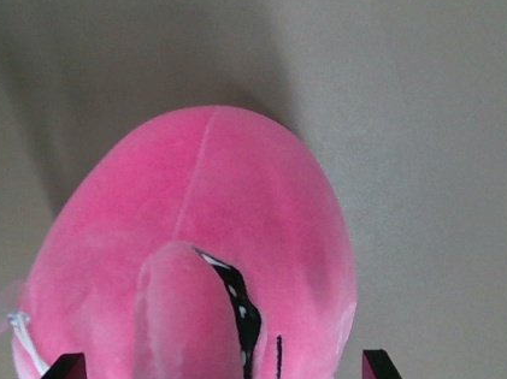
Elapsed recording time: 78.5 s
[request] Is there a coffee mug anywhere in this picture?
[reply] No, there is no coffee mug in view.
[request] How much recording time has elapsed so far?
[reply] The elapsed recording time is 78.5 seconds.
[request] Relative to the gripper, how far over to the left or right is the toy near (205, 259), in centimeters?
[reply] Probably 0.6 cm to the left.
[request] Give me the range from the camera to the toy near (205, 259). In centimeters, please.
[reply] Roughly 15.7 cm.
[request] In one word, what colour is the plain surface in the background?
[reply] Grey
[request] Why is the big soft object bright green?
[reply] The big soft object is actually pink, not green.
